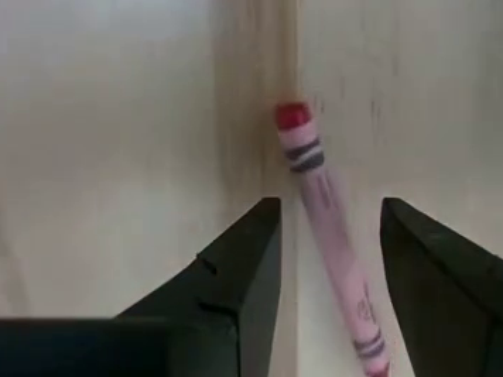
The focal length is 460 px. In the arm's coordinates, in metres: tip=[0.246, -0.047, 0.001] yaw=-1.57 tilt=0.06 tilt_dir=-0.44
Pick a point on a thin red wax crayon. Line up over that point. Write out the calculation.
Thin red wax crayon: pixel (331, 242)
Where the gripper would land: (338, 208)
Gap right in the picture ≈ -0.001 m
Gap up in the picture ≈ -0.010 m
Picture right, in the arm's axes = (cos(yaw), sin(yaw)) = (cos(-1.57), sin(-1.57)) = (0.001, -1.000)
Picture up, in the arm's axes = (-sin(yaw), cos(yaw)) = (1.000, 0.001)
Move = gap right × picture right + gap up × picture up = -0.001 × (0.001, -1.000) + (-0.010) × (1.000, 0.001) = (-0.010, 0.001) m
Goal = tip + move = (0.246, -0.047) + (-0.010, 0.001) = (0.236, -0.046) m
Distance to move = √((-0.010)² + 0.001²) = 0.010 m
Lined up to begin with (within 0.02 m)? 0.010 < 0.02, so yes
